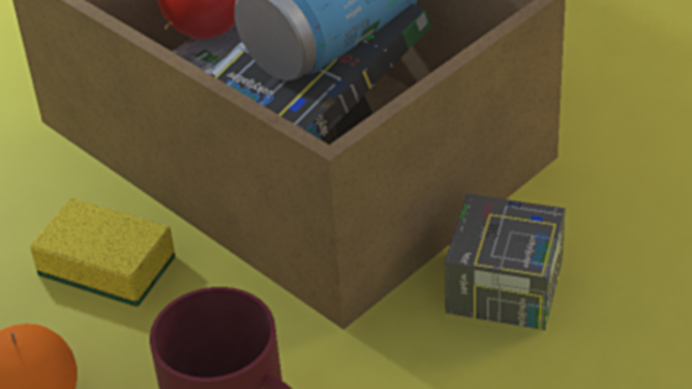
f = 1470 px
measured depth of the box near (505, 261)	108 centimetres
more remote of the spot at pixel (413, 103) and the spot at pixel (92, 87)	The spot at pixel (92, 87)
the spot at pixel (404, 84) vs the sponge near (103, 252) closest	The sponge near (103, 252)
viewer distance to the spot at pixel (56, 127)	131 centimetres
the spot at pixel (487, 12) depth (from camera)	119 centimetres
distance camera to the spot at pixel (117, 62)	115 centimetres
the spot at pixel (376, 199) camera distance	107 centimetres
